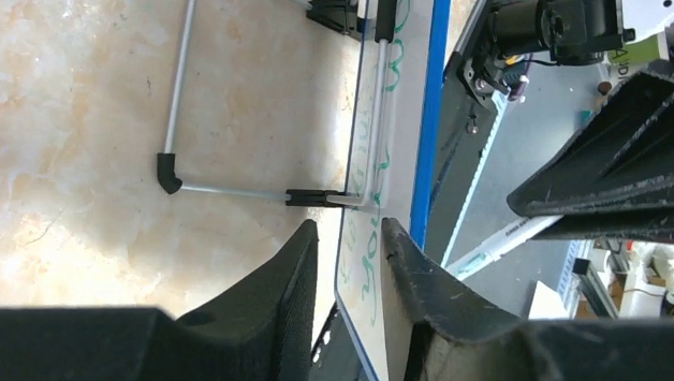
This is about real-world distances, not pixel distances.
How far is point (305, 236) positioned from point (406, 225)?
0.173ft

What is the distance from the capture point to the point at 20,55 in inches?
9.13

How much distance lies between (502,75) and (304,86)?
12.39 inches

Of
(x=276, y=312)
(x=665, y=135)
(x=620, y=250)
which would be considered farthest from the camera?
(x=620, y=250)

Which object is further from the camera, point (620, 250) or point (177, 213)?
point (620, 250)

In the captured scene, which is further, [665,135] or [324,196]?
[324,196]

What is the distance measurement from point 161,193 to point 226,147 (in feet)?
0.18

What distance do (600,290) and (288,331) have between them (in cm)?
94.7

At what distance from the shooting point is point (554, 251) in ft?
2.43

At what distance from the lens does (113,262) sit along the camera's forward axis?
0.27 metres

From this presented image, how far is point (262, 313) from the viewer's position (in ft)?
0.26

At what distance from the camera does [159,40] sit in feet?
0.92

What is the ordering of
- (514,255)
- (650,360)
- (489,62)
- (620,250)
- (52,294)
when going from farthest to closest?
(620,250)
(514,255)
(489,62)
(52,294)
(650,360)

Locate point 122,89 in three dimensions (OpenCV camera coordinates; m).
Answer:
(-0.124, -0.059, 0.268)

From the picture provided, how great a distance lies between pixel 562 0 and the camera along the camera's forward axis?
454mm

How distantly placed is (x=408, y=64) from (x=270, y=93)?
0.558 ft

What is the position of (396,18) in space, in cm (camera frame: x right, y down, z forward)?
(3.0, -8.6, 22.7)

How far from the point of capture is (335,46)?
0.38 meters

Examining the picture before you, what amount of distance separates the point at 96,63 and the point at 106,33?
0.061 ft

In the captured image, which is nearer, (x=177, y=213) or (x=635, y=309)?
(x=177, y=213)

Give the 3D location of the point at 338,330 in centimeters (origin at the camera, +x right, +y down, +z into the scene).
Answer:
(0.2, 12.1, 41.1)

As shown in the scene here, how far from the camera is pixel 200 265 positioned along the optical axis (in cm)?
31.3

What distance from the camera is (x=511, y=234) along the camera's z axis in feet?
0.65
